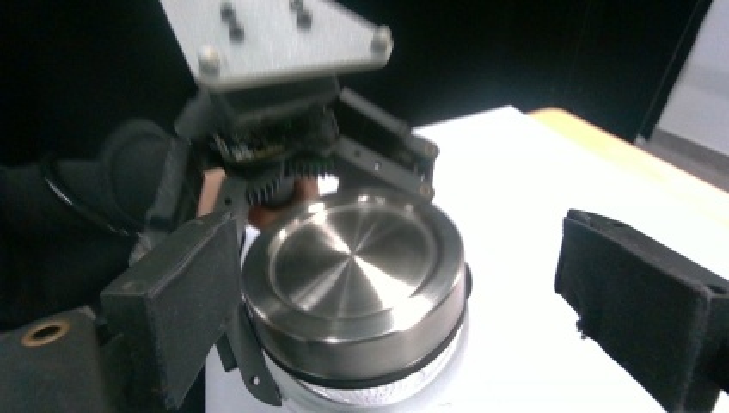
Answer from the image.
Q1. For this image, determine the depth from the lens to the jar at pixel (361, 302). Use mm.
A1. The depth is 107 mm.

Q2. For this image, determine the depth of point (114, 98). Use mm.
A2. The depth is 765 mm.

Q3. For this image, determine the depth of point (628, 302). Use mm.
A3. The depth is 71 mm.

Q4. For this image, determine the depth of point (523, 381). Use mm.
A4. The depth is 272 mm.

